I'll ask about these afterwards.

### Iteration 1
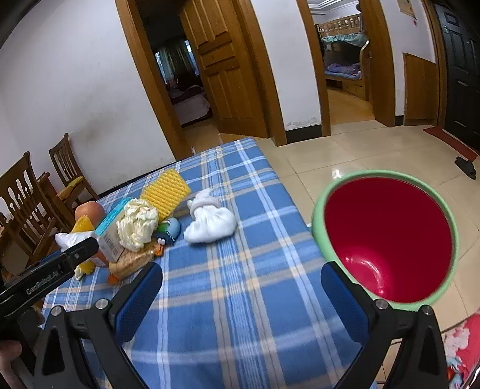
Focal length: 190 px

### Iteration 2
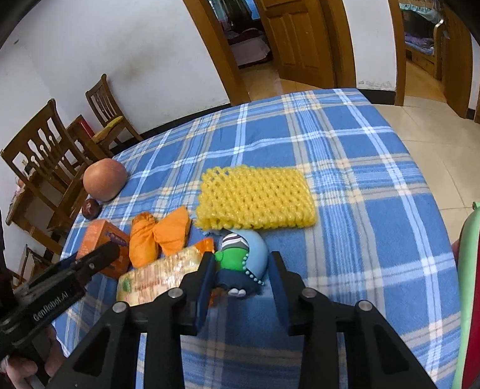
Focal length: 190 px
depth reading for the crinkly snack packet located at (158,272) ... 127 millimeters
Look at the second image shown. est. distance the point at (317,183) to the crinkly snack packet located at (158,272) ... 146 millimeters
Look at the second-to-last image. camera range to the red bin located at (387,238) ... 317 millimeters
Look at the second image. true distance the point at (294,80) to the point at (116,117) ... 1810 millimeters
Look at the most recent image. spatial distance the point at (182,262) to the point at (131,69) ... 1772 millimeters
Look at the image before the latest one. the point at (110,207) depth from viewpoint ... 404 millimeters
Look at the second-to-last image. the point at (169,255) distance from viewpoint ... 236 millimeters
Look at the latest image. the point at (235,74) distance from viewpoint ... 1289 millimeters
